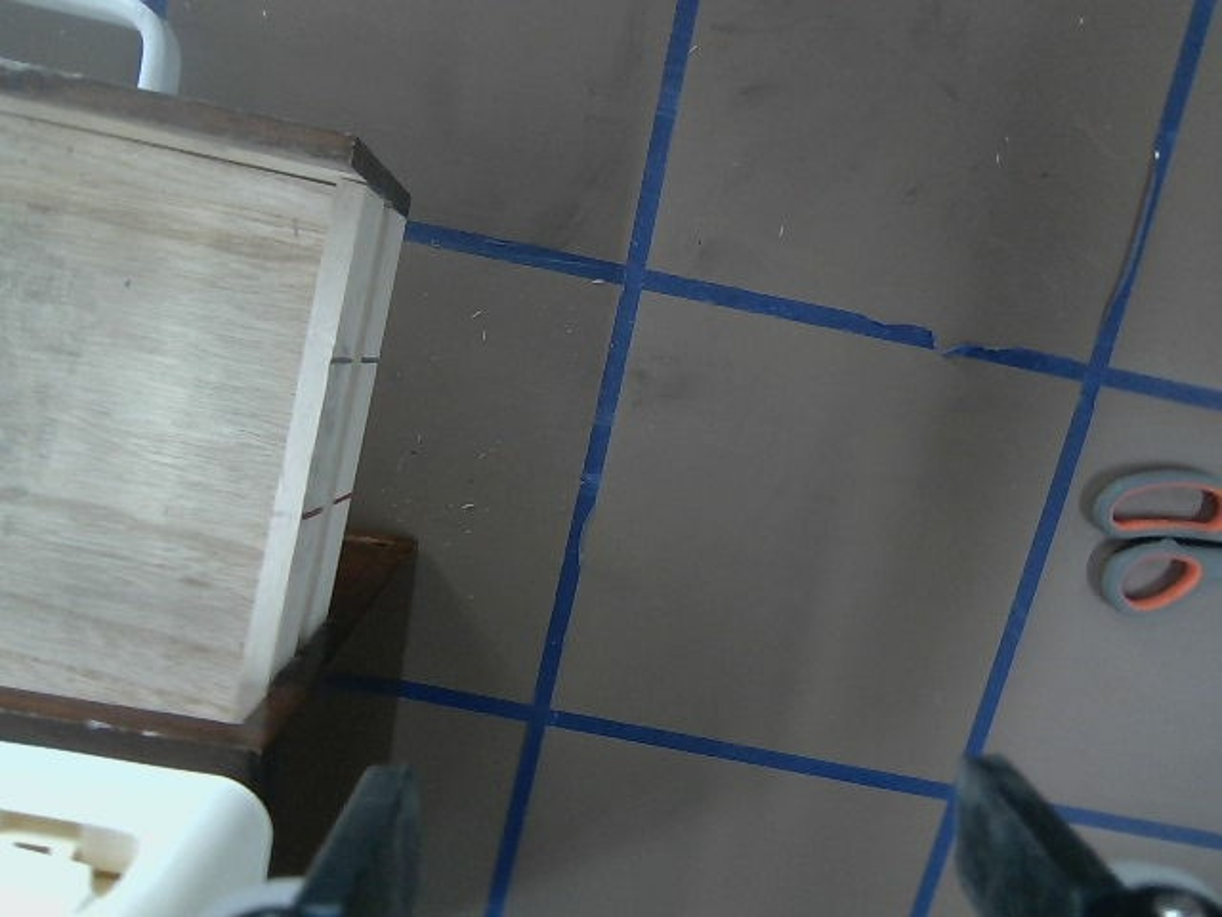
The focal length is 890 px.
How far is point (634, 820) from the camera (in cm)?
49.8
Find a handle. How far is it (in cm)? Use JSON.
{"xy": [1169, 486], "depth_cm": 46.2}
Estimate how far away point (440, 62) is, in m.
0.42
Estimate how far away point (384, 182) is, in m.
0.30
